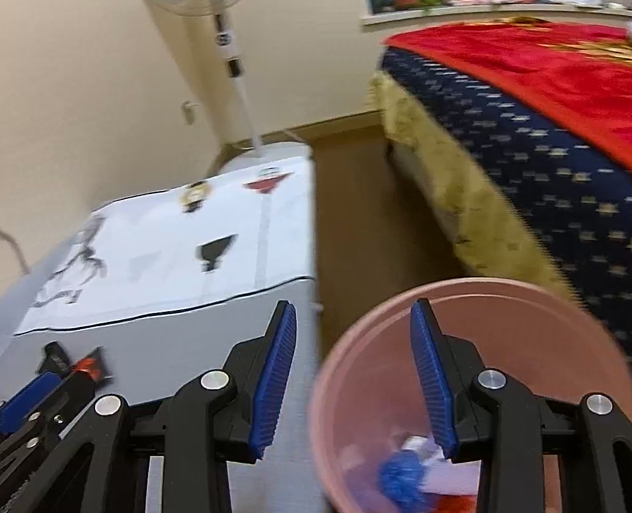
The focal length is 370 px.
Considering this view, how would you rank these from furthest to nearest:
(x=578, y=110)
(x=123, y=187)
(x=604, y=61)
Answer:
(x=123, y=187)
(x=604, y=61)
(x=578, y=110)

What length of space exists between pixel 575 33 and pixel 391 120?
1.861 ft

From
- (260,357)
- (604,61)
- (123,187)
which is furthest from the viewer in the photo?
(123,187)

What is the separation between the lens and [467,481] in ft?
1.059

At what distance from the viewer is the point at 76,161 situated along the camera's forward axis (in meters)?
0.639

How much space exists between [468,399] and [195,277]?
0.391 meters

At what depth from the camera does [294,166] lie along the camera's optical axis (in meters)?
0.581

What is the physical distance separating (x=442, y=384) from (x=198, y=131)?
1.474 m

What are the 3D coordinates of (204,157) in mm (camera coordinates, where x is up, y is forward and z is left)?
(386, 1389, 452)

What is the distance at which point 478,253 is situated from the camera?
45.2 cm

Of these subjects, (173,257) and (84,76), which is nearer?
(173,257)

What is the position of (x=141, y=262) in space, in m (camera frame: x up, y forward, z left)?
(-0.012, 0.488, 0.250)

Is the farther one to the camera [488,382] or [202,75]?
[202,75]

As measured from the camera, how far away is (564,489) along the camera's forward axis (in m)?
0.055

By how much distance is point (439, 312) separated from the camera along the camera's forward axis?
1.073 feet

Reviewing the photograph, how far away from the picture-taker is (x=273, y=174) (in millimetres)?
579

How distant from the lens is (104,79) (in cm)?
73.9

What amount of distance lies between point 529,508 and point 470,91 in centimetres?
48.8

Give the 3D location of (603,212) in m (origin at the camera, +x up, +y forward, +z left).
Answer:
(0.027, 0.205, -0.205)

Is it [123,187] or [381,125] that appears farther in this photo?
[381,125]

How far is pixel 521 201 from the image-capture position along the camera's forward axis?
1.071 feet

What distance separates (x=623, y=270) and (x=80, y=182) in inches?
33.85

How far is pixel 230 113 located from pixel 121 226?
3.602ft
